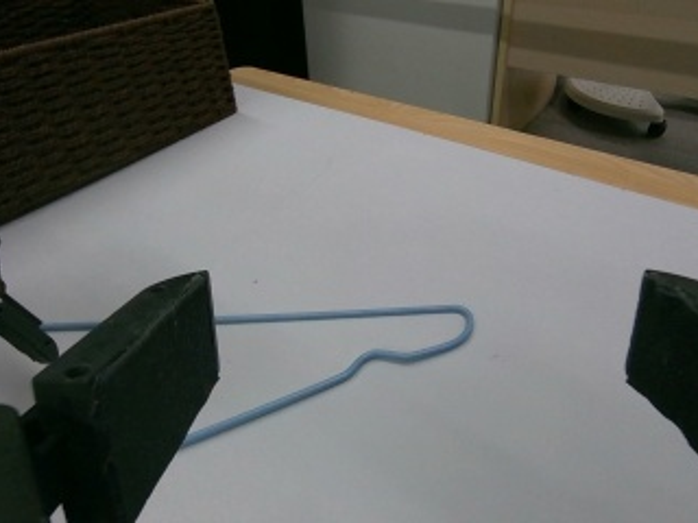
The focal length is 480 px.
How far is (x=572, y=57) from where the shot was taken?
4.172 feet

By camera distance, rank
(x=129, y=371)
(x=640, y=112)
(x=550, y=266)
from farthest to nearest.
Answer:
(x=640, y=112) > (x=550, y=266) > (x=129, y=371)

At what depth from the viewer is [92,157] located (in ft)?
1.478

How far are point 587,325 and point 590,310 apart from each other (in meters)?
0.014

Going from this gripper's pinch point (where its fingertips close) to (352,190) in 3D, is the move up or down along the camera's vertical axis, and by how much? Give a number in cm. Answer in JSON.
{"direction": "up", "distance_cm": 6.8}

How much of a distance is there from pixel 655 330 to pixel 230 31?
1769 millimetres

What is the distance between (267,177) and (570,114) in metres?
1.670

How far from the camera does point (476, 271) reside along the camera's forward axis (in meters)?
0.324

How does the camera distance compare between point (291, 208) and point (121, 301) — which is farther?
point (291, 208)

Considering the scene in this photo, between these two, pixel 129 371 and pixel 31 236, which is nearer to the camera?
pixel 129 371

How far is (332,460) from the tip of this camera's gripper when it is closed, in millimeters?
153

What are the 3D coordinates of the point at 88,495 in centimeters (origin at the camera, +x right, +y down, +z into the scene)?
(-3.4, 3.1, 6.5)

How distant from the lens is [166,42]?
467 millimetres

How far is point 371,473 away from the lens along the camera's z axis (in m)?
0.225

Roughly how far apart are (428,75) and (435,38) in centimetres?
12.0

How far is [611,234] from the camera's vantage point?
34.1cm

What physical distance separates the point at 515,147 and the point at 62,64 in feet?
1.374

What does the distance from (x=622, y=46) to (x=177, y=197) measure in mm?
1245

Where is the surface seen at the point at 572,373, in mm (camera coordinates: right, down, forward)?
(124, 62, 254)

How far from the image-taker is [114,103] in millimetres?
449

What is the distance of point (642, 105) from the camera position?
1540 mm

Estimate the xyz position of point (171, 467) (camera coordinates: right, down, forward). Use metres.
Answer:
(-0.087, 0.101, 0.237)

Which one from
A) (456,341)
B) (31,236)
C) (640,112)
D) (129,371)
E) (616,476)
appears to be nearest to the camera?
(129,371)

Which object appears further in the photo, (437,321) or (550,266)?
(550,266)

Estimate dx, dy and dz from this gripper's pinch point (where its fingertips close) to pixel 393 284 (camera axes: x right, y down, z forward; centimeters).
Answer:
(1.5, 0.9, 21.0)

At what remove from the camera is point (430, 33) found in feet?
4.856

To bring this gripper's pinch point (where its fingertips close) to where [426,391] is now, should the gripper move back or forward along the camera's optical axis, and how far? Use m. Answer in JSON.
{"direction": "forward", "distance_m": 0.144}
